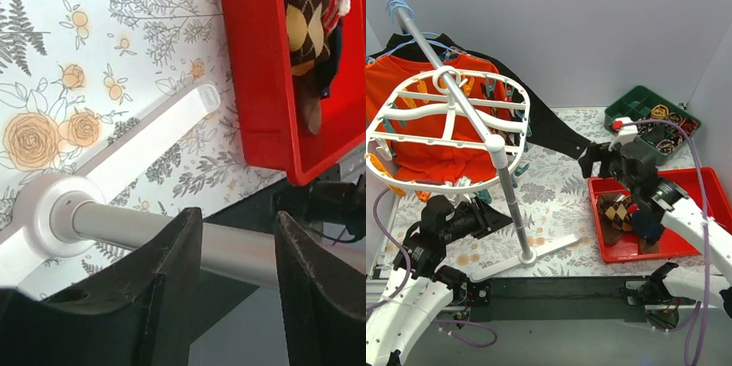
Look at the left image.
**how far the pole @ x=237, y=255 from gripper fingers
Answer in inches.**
The gap from the gripper tips to the pole @ x=237, y=255 is around 1.8 inches.

